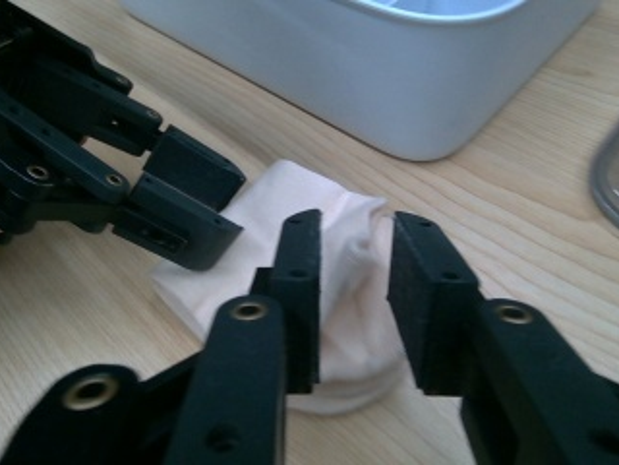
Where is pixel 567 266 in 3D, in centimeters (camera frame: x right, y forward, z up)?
(10.7, 17.0, -1.4)

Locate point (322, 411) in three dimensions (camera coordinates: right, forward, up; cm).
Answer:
(0.5, 14.7, -6.3)

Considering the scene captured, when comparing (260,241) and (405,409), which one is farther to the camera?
(260,241)

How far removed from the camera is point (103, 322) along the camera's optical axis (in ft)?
0.57

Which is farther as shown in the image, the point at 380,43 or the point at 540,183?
the point at 540,183

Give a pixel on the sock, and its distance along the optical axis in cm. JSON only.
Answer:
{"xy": [349, 237], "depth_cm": 13.3}

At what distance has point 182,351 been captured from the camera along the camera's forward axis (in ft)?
0.54

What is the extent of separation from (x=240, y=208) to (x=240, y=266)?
0.095 ft

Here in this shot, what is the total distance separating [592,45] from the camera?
0.25m

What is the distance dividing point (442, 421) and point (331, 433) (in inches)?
1.49

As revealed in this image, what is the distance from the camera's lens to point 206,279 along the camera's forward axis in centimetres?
16.2

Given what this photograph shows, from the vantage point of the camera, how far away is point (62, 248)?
197 millimetres

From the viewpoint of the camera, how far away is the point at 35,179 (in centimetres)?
12.1

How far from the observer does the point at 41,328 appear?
0.574 ft

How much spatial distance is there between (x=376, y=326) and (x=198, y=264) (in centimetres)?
7.0

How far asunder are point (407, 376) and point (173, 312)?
9.6cm

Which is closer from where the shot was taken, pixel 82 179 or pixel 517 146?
pixel 82 179

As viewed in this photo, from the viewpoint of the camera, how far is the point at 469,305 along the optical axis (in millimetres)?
69
